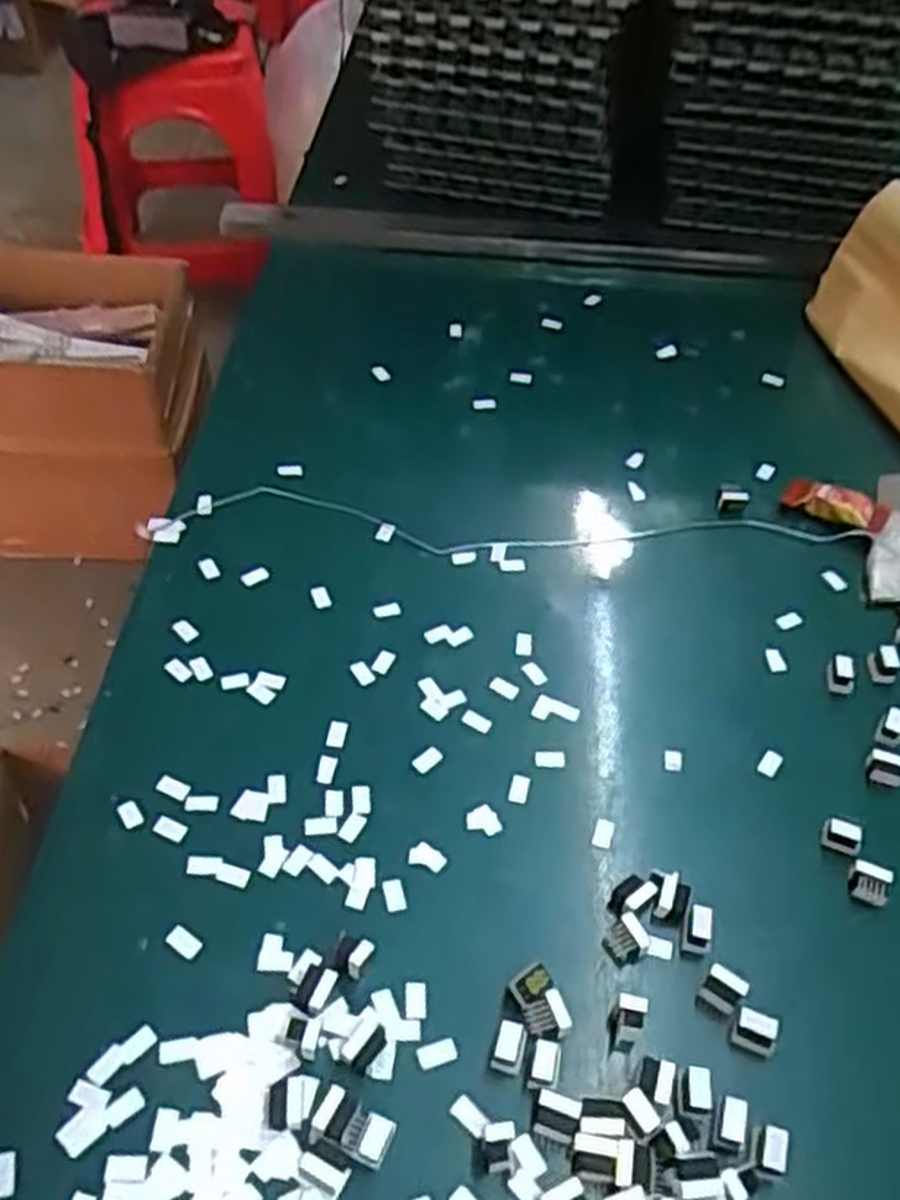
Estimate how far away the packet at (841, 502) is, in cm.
48.2
